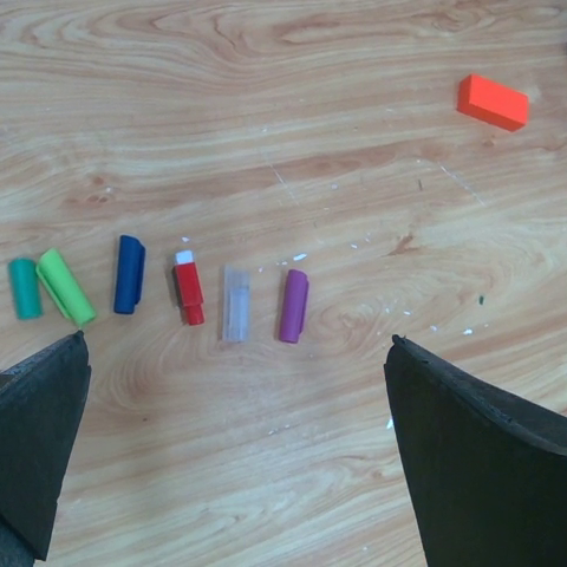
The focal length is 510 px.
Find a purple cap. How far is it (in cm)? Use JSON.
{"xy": [298, 286], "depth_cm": 29.7}
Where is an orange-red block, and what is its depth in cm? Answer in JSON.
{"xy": [489, 100], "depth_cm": 36.0}
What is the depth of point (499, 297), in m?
0.35
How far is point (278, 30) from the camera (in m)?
0.34
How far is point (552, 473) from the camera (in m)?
0.07
